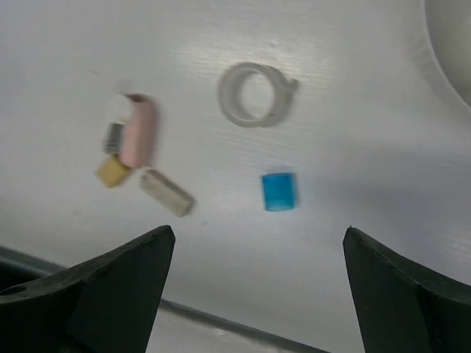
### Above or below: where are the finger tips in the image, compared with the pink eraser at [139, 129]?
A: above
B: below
B

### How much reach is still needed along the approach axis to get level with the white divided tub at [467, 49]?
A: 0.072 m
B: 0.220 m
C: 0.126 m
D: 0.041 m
C

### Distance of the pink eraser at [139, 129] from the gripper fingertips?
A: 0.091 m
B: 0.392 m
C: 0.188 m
C

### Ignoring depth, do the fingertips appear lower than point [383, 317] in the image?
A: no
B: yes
A

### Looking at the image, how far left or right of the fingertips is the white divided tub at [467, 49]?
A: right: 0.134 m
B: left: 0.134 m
A

